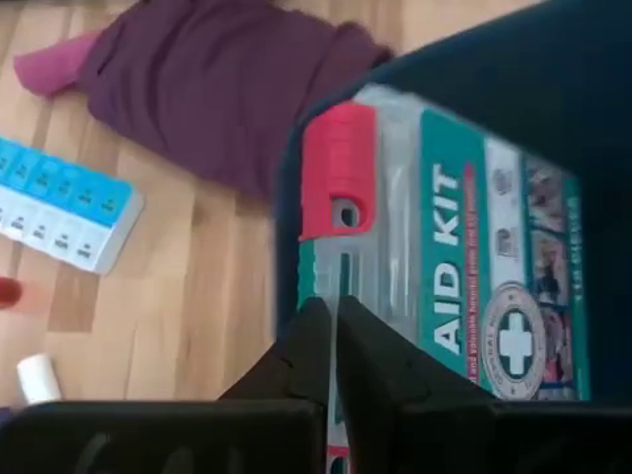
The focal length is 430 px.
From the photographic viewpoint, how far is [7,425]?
33mm

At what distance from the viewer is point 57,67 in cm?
44.2

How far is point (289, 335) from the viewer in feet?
0.265

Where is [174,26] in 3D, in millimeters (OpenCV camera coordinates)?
(-134, -198, 393)

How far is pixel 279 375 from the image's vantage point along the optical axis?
0.065m

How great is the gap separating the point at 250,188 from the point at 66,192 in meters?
0.181

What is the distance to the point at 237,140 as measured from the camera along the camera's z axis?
1.214ft

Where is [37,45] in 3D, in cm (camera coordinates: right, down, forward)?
(-33.5, -23.1, 48.9)

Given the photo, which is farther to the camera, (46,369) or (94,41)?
(94,41)

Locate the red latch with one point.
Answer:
[333,163]

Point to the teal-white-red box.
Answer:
(458, 250)

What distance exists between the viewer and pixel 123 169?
436mm

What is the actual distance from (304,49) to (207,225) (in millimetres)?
185

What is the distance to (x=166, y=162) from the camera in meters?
0.435

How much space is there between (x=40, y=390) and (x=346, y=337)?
39.1 cm

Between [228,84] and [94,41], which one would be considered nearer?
[228,84]

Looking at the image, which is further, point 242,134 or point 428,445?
point 242,134

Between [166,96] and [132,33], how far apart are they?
8.3 cm

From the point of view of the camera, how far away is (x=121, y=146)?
44.4 cm
